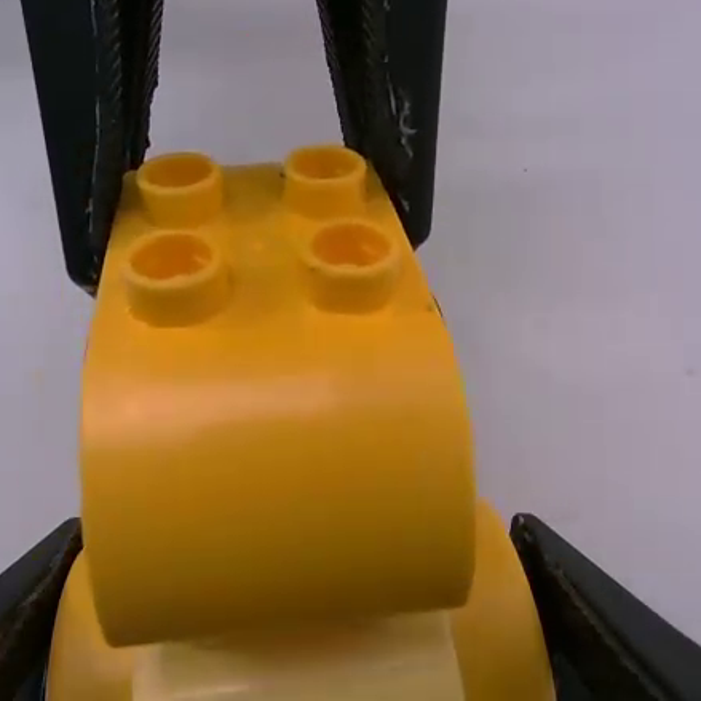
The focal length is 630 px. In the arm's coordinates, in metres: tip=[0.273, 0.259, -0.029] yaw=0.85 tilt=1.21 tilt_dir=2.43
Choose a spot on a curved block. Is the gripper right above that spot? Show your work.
Curved block: pixel (277, 463)
Where the gripper would land: (306, 554)
Gap right in the picture ≈ -0.001 m
Gap up in the picture ≈ -0.012 m (measured in the arm's xy plane; from this camera angle, the point appears above the landing spot)
Picture right, in the arm's axes = (cos(yaw), sin(yaw)) = (cos(0.85), sin(0.85)) = (0.660, 0.751)
Picture up, in the arm's axes = (-sin(yaw), cos(yaw)) = (-0.751, 0.660)
Move = gap right · picture right + gap up · picture up = -0.001 · (0.660, 0.751) + (-0.012) · (-0.751, 0.660) = (0.008, -0.009) m
Goal = tip + move = (0.273, 0.259) + (0.008, -0.009) = (0.281, 0.250) m
Distance to move = √(0.008² + (-0.009)²) = 0.012 m
Lined up (within 0.02 m)? 0.012 < 0.02, so yes
